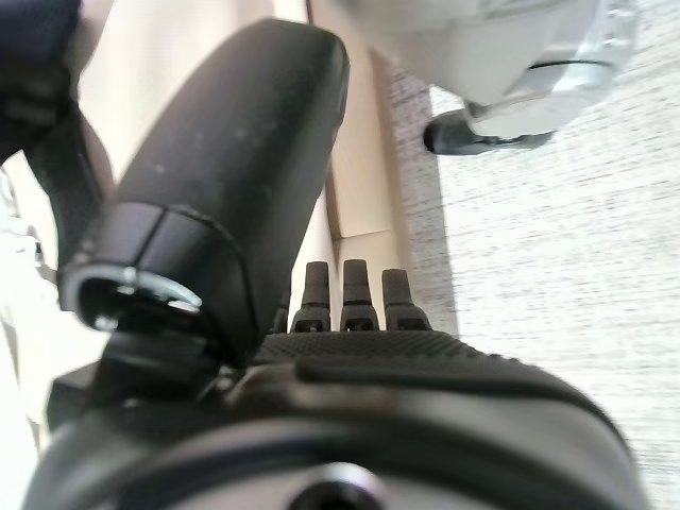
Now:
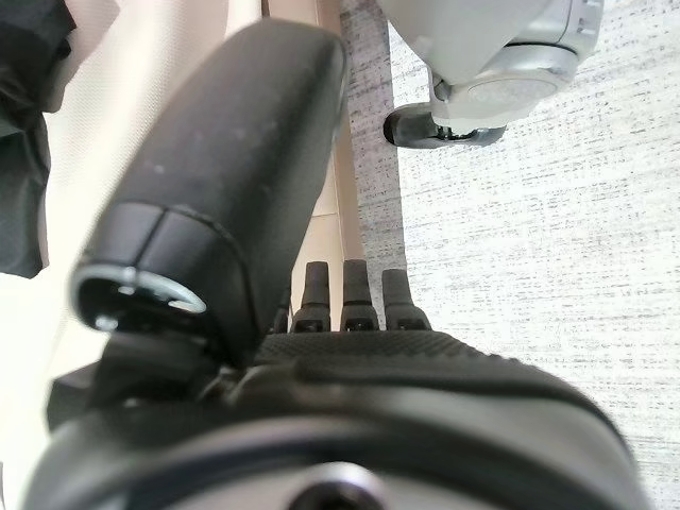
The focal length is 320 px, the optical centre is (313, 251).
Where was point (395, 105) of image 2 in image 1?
[435, 113]
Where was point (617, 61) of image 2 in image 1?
[674, 54]
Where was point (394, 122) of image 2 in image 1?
[435, 130]
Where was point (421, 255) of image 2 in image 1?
[468, 264]
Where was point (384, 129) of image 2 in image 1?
[423, 137]
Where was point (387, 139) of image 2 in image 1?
[427, 148]
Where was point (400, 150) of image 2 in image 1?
[440, 158]
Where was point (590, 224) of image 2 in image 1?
[651, 225]
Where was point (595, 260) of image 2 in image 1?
[659, 262]
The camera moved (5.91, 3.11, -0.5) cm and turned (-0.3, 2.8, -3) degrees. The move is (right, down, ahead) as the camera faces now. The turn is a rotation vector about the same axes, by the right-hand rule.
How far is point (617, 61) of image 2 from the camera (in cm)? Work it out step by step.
Match in image 1: (674, 54)
Lens distortion: too large to triangulate
Depth ≈ 53.2 cm
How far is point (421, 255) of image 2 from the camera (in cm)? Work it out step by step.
Match in image 1: (468, 264)
Lens distortion: small
Without the rotation = (468, 264) rotated by (0.3, -2.8, 3) degrees = (448, 270)
Parallax in x = 448 − 421 = 27 px
Pixels from centre = 448 − 313 = 135 px
Depth = (focal length × move right − pixels from centre × move ahead) / parallax = (320 × 5.91 − 135 × (-0.5)) / 27 = (1891.2 − (-67.5)) / 27 = 1958.7 / 27 = 72.5 cm
